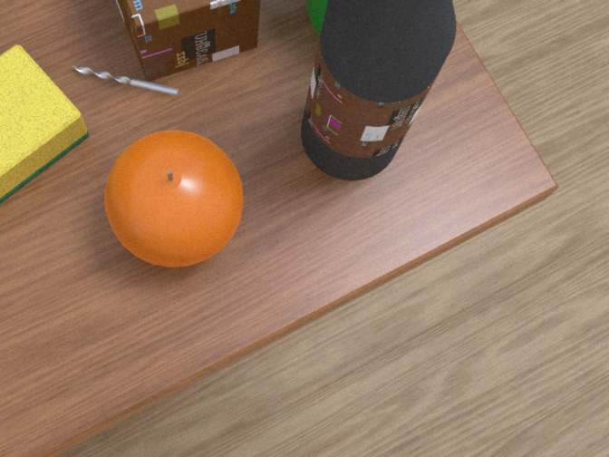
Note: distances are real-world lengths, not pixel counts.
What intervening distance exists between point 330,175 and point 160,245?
4.76 inches

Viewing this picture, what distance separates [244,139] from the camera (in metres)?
0.516

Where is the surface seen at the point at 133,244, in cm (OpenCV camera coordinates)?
(-8.8, 0.8, 44.7)

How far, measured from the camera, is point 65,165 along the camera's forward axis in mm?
502

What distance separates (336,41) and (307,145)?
0.129 m

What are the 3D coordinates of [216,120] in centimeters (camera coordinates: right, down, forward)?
(-5.3, -6.5, 51.8)

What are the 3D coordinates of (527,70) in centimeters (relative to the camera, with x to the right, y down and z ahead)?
(39.0, -27.6, 150.4)

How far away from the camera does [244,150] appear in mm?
514

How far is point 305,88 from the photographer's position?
0.528 meters

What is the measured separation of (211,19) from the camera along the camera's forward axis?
1.566 ft

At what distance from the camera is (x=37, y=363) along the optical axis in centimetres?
47.2

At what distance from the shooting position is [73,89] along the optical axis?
515 mm

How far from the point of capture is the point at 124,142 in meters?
0.509

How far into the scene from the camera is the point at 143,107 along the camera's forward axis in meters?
0.516

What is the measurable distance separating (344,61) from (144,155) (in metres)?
0.121

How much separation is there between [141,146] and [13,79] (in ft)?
0.297
